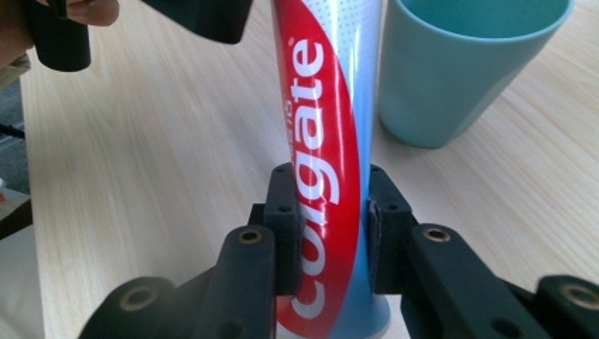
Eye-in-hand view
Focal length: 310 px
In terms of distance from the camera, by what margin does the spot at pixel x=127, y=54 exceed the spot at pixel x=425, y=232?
23.6 cm
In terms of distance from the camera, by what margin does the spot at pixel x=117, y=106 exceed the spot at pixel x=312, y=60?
19.3 cm
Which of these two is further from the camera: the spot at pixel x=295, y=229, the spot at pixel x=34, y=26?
the spot at pixel x=34, y=26
